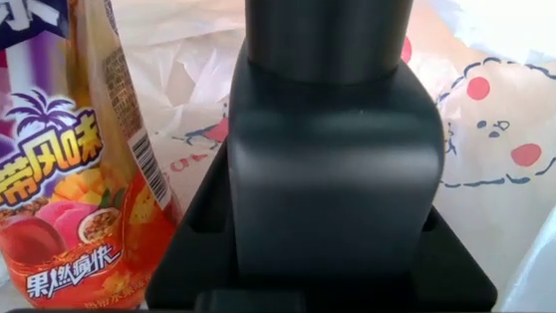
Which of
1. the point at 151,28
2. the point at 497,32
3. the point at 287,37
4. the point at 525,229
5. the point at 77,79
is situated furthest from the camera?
the point at 151,28

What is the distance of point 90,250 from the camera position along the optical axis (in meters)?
0.111

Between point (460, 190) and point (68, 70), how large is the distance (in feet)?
0.466

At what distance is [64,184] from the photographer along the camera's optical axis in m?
0.096

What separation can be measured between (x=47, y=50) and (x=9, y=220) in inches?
2.16

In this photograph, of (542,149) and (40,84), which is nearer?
(40,84)

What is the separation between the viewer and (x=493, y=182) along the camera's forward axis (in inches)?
4.94

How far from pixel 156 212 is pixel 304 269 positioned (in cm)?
7.9

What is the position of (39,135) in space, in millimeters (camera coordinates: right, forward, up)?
(-63, 86, 6)

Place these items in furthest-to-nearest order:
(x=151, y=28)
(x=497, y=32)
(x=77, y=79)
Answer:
(x=151, y=28) > (x=497, y=32) > (x=77, y=79)

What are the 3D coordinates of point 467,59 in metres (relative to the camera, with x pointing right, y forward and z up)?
(0.092, 0.157, 0.047)

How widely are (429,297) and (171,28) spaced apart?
229 mm

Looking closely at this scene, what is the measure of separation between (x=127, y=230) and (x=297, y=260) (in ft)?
0.247

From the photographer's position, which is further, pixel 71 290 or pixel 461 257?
pixel 71 290

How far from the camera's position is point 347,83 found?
0.062 meters

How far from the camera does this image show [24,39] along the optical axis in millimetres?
72

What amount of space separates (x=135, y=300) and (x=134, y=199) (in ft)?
0.146

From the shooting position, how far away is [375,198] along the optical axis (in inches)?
2.33

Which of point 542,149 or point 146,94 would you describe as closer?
point 542,149

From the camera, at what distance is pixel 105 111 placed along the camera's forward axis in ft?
0.314

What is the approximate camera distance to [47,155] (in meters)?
0.089

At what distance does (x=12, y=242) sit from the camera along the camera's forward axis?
10.3 cm

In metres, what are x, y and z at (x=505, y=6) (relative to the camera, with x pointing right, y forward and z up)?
(0.099, 0.141, 0.065)
